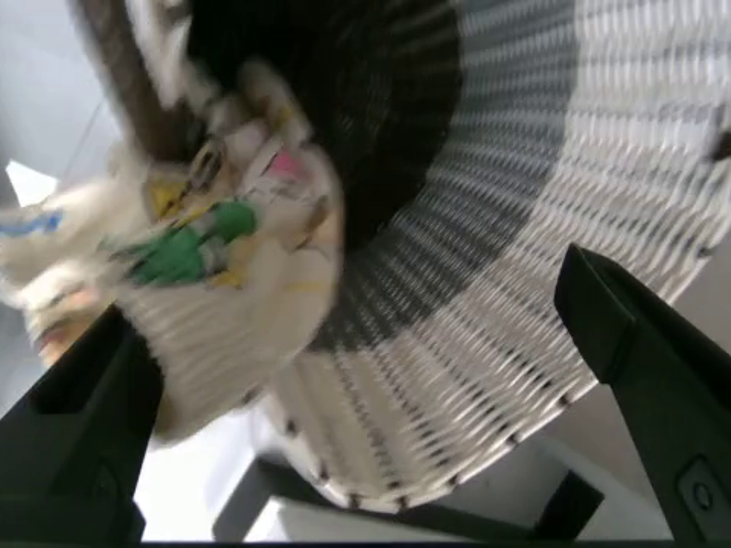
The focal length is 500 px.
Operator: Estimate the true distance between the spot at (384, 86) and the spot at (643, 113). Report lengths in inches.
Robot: Around 12.7 inches
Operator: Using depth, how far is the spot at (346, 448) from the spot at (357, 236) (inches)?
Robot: Around 11.3 inches
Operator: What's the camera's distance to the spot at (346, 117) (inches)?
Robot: Around 23.9 inches
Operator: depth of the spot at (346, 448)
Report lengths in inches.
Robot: Around 12.0 inches
